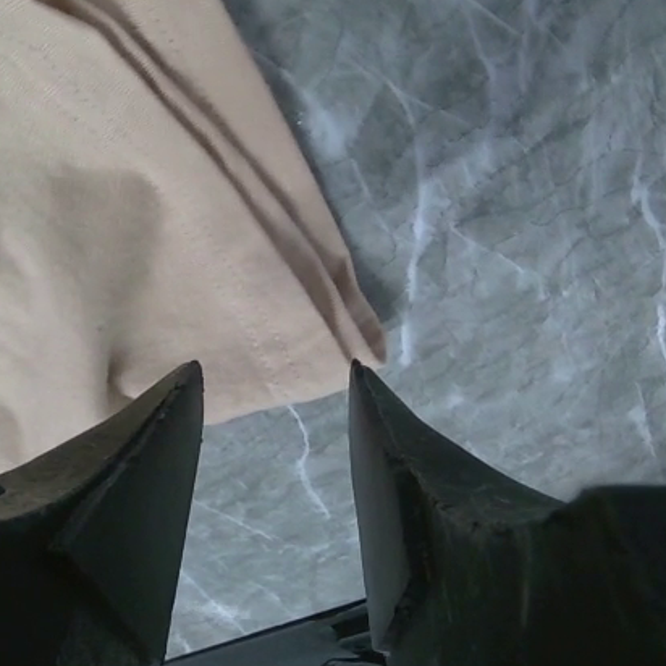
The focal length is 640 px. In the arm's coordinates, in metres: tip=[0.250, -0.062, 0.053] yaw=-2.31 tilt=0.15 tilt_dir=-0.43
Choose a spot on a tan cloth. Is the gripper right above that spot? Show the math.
Tan cloth: pixel (44, 198)
Where the gripper would land: (284, 269)
Gap right in the image ~ -0.063 m
Gap up in the image ~ 0.023 m
Image right, in the arm's axes = (cos(yaw), sin(yaw)) = (cos(-2.31), sin(-2.31)) = (-0.674, -0.739)
Image up, in the arm's axes = (-sin(yaw), cos(yaw)) = (0.739, -0.674)
Move = gap right * image right + gap up * image up = -0.063 * (-0.674, -0.739) + 0.023 * (0.739, -0.674) = (0.059, 0.031) m
Goal = tip + move = (0.250, -0.062) + (0.059, 0.031) = (0.309, -0.031) m
Length of the move = sqrt(0.059**2 + 0.031**2) = 0.067 m
Lined up (within 0.02 m)? 0.067 >= 0.02, so no
